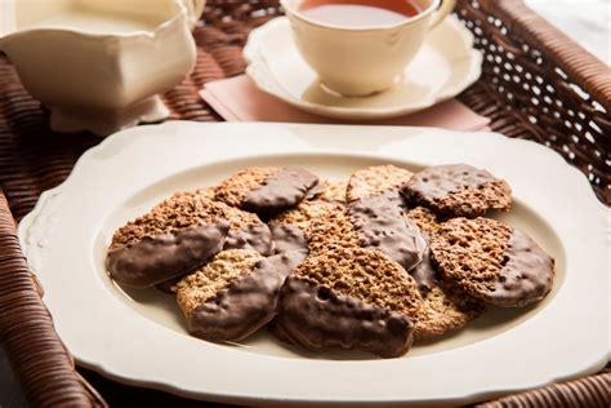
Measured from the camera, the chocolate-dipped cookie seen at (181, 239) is 0.62 m away.
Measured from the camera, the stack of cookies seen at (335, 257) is 0.61 m away.
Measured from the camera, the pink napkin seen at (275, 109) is 0.80 m away.
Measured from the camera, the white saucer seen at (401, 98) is 0.80 m away.
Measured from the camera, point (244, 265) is 0.61 m away.
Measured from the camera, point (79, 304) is 0.61 m away.
